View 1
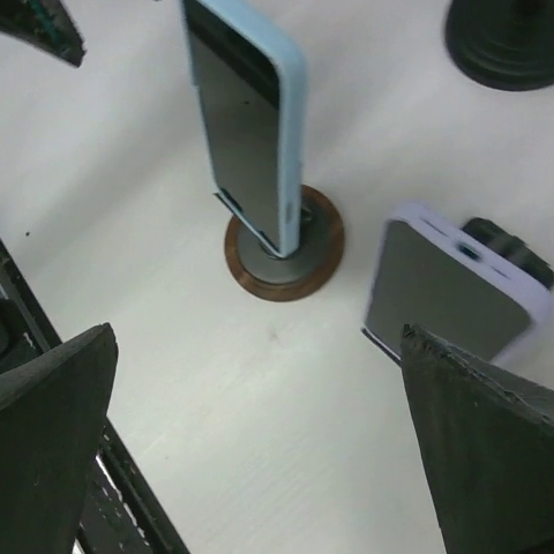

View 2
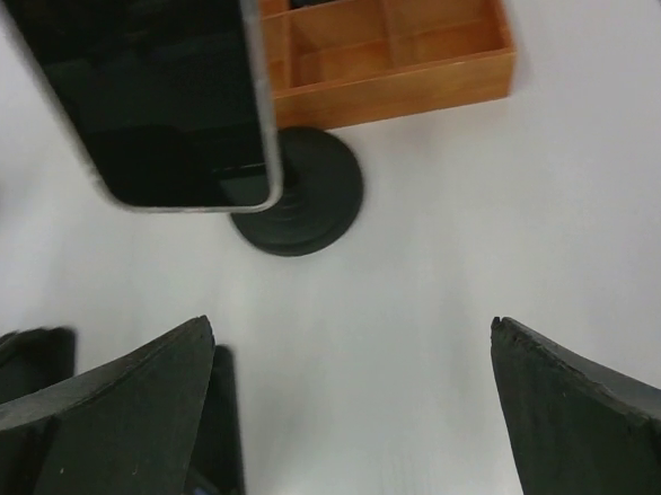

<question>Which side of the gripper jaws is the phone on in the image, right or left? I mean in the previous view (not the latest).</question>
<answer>right</answer>
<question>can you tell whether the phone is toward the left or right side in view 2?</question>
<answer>left</answer>
